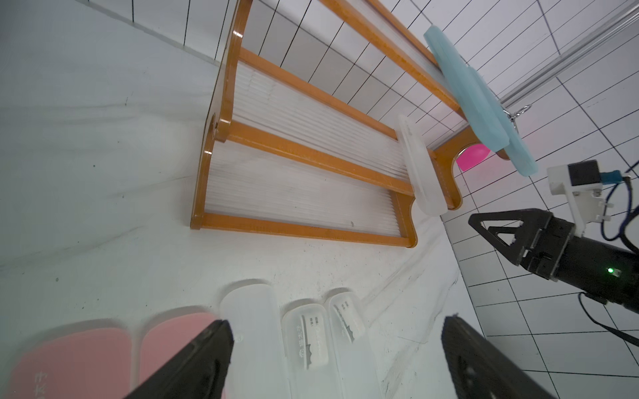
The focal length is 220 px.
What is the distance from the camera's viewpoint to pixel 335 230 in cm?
44.7

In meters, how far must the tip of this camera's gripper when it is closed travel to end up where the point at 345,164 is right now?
0.26

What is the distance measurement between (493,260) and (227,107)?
80.5cm

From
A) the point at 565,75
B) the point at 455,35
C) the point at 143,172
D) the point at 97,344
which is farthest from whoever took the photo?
the point at 565,75

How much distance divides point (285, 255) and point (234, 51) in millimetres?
280

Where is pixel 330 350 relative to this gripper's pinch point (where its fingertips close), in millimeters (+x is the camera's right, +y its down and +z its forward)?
(3, 178, 267)

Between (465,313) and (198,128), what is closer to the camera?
(198,128)

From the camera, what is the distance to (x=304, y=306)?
14.12 inches

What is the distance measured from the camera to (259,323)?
31.1 centimetres

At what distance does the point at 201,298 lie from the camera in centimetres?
28.7

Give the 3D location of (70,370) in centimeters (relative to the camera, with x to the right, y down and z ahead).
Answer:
(-23.2, 14.3, 20.0)

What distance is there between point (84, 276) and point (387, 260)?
0.50 meters

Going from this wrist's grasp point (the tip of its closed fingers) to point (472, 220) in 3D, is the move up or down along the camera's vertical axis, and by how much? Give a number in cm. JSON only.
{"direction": "up", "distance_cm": 2.3}

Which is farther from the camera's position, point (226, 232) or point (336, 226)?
point (336, 226)

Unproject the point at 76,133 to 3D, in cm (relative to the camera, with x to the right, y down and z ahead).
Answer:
(-31.7, -7.8, 28.0)

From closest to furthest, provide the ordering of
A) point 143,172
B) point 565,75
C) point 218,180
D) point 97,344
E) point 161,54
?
point 97,344 < point 143,172 < point 218,180 < point 161,54 < point 565,75

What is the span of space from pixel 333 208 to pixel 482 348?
421 mm

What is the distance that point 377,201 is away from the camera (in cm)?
60.0

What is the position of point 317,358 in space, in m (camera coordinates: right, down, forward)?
(-0.018, 0.229, 0.343)

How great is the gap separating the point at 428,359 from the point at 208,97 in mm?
674

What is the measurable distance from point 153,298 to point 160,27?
0.45m

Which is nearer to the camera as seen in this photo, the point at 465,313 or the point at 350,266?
the point at 350,266

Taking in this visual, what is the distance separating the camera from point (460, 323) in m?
0.08

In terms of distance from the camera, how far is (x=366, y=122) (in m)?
0.42

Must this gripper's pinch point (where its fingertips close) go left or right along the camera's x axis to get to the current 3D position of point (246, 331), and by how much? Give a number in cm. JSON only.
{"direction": "left", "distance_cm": 11.0}

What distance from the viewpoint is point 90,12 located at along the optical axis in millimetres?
355

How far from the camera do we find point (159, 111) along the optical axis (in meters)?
0.35
